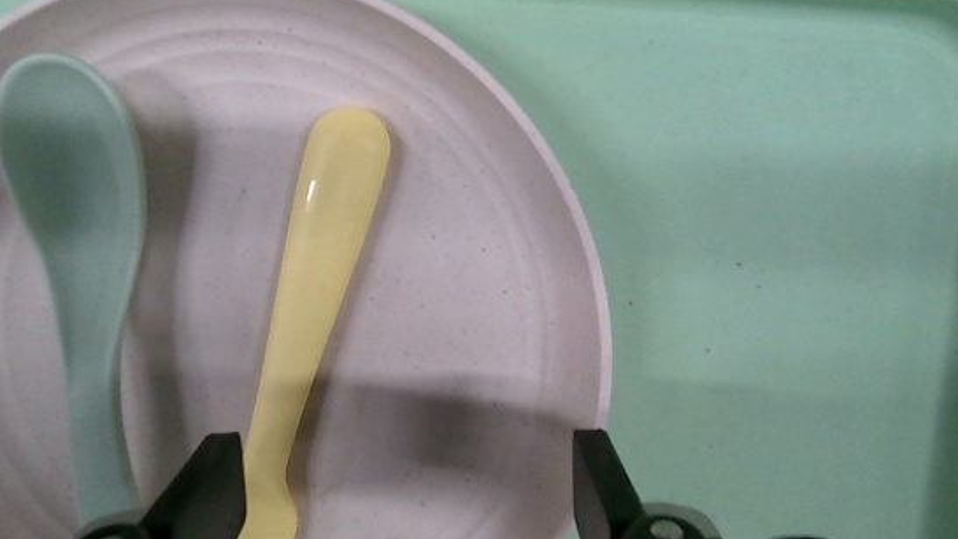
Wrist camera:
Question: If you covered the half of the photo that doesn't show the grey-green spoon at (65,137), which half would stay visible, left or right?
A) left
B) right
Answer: A)

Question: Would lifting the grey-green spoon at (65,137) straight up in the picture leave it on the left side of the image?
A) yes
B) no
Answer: A)

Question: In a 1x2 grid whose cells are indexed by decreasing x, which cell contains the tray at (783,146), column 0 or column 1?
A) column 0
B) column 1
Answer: A)

